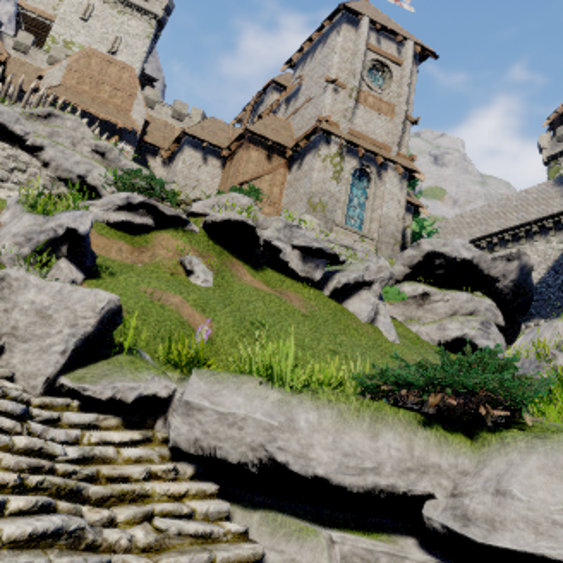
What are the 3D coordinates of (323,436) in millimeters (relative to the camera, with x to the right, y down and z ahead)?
(433, 1825, 7043)

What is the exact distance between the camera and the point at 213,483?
751 cm

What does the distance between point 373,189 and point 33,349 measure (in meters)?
26.0

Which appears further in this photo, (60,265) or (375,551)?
(60,265)

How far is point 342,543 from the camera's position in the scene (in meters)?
7.01

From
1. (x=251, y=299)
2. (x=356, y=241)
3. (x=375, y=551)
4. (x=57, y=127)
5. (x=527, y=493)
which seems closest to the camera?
(x=527, y=493)

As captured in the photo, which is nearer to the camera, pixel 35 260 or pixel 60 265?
pixel 35 260

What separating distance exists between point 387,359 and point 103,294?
10.3 meters

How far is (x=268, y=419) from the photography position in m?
7.16

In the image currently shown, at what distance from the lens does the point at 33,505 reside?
499 cm

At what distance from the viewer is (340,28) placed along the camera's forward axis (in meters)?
33.2

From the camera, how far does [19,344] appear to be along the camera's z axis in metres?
7.95

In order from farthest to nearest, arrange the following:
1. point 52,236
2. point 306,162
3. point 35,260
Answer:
1. point 306,162
2. point 52,236
3. point 35,260

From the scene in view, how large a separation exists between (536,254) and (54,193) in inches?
1248

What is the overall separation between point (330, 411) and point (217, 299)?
7244 millimetres

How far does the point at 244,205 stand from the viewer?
692 inches

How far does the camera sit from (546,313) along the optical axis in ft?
118

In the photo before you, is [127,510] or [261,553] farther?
[261,553]

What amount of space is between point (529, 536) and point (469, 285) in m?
22.0

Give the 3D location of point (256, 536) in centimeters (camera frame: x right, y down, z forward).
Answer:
(-39, 312, 724)

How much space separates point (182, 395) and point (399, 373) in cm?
287

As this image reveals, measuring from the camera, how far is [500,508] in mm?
6342

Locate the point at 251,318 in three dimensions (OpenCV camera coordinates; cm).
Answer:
(-87, 87, 1423)
